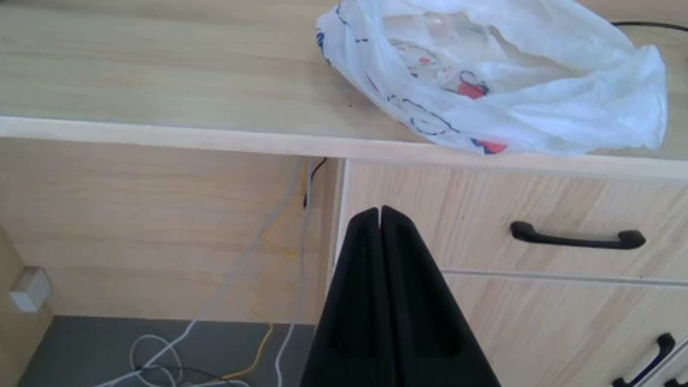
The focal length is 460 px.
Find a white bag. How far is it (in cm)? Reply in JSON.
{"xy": [480, 56], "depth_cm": 48.3}
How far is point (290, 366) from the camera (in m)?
1.187
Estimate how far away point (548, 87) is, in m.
0.324
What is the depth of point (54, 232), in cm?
103.5
